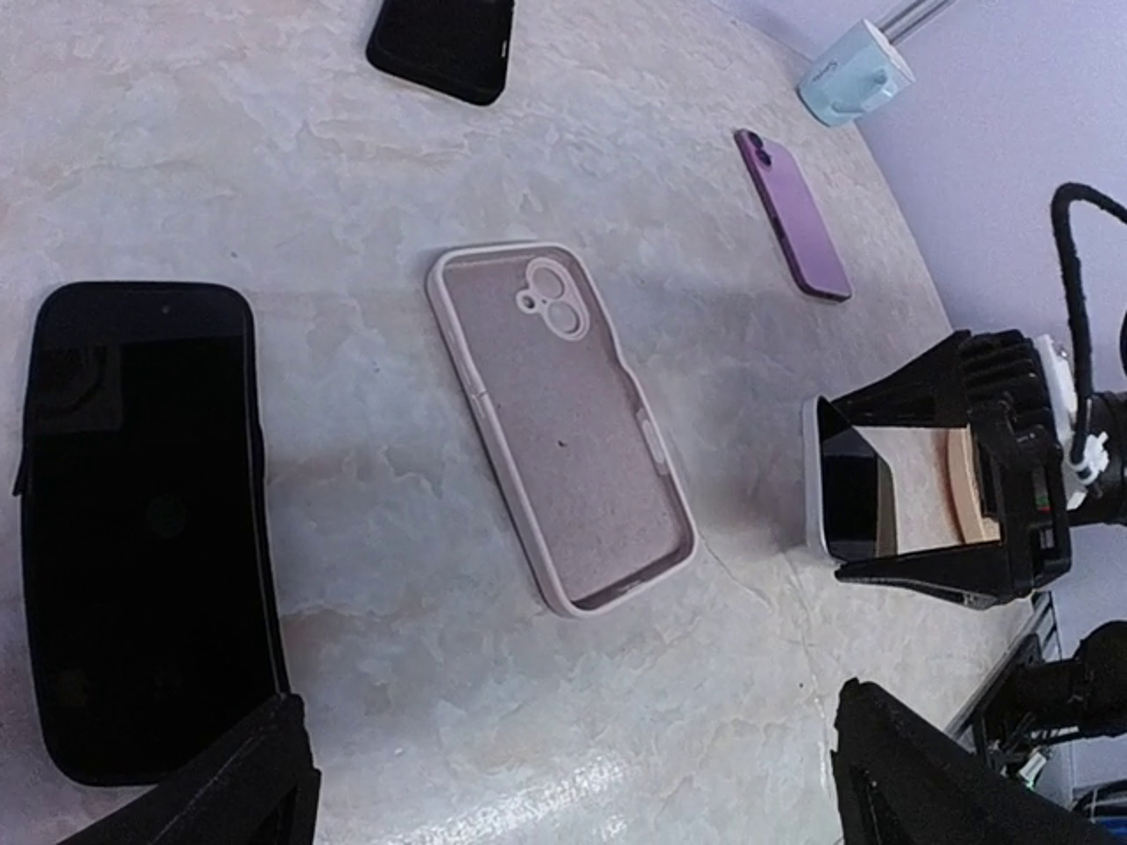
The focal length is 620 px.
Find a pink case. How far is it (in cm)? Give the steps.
Location: (560, 412)
Edge pixels: (498, 247), (632, 594)
Span in the image = sqrt((632 - 498)^2 + (594 - 247)^2) = 372 px
Actual span: about 15.4 cm
Depth = focal length * actual span / span in the image = 620 * 15.4 / 372 = 25.7 cm
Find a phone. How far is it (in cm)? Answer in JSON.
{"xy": [777, 175], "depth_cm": 43.8}
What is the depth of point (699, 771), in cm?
23.1
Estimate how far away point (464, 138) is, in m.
0.28
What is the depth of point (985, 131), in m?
0.58
